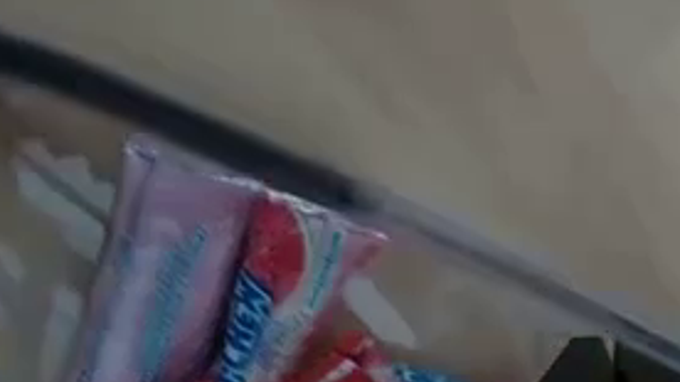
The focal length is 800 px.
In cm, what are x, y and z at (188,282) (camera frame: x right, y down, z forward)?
(-2.8, 1.8, 16.3)

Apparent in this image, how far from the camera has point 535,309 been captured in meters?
0.187

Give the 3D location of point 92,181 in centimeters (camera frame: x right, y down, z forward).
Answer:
(-4.3, -0.1, 15.6)

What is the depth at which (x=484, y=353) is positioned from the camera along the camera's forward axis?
0.615ft

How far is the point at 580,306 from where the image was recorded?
190 millimetres

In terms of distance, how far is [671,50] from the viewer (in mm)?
177

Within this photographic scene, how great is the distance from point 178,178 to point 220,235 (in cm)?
1.4

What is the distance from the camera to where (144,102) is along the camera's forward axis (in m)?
0.155

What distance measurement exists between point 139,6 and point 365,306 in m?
0.074

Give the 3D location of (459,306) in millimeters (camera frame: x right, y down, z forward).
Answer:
(27, 27, 182)

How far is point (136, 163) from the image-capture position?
0.158 meters

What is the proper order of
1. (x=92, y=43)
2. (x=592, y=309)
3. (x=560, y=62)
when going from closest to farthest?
(x=92, y=43)
(x=560, y=62)
(x=592, y=309)

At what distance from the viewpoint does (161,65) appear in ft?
0.503

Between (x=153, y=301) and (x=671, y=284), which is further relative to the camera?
(x=671, y=284)

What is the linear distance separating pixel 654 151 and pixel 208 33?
103 millimetres

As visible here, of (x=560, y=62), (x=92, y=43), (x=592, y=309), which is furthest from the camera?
(x=592, y=309)

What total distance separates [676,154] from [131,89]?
12.1 centimetres

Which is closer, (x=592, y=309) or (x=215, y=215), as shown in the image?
(x=215, y=215)

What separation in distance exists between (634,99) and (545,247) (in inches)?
1.58

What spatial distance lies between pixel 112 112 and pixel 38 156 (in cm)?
1.4

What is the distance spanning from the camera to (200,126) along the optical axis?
158mm

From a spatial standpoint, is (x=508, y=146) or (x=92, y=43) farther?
(x=508, y=146)

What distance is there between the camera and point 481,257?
18.0cm
